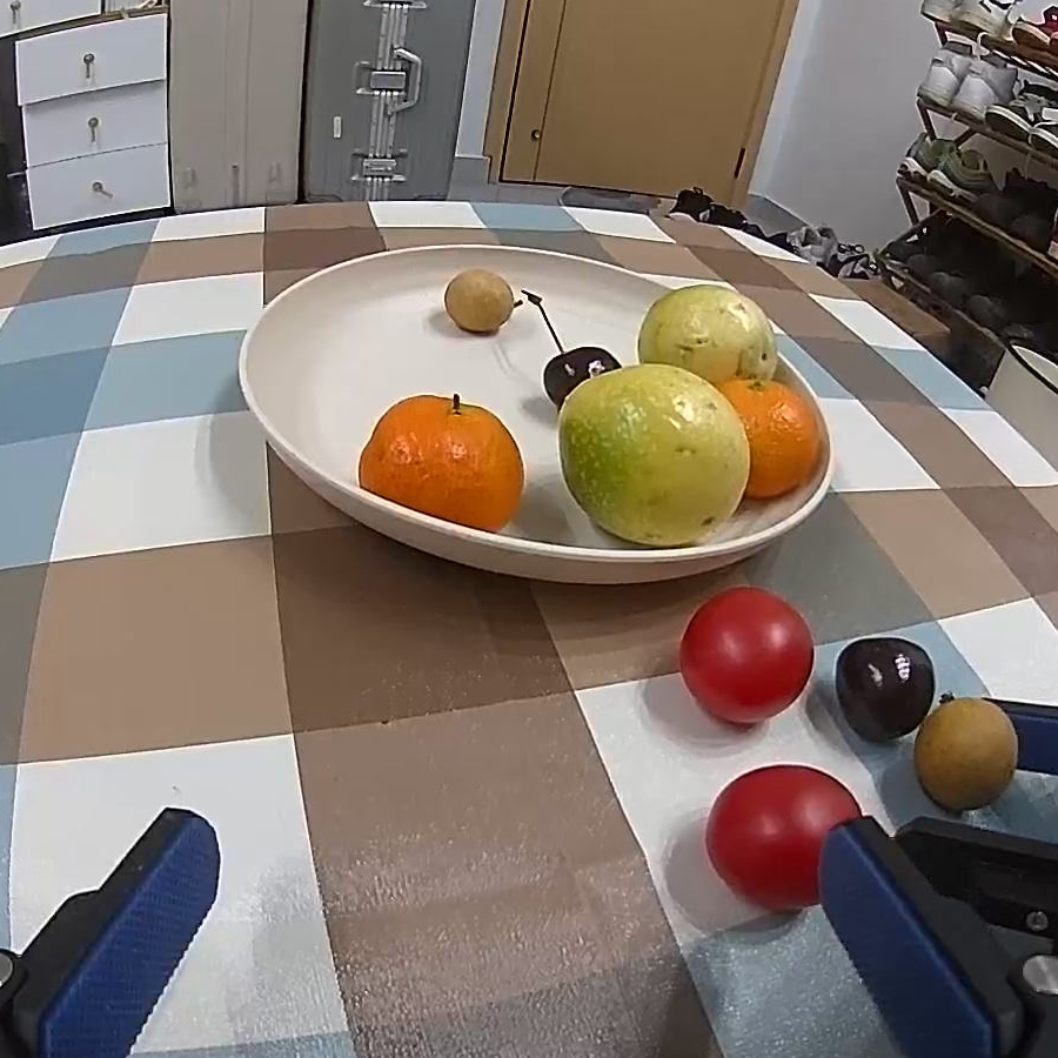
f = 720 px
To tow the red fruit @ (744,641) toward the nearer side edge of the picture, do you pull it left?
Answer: no
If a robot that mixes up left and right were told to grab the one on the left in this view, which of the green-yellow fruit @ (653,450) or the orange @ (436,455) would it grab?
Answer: the green-yellow fruit
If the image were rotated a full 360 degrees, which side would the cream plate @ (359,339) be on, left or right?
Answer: left
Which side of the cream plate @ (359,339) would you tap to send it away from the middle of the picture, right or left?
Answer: right
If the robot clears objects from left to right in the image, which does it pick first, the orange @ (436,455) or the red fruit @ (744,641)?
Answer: the orange
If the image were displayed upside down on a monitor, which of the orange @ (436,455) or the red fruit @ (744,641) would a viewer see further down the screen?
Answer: the orange
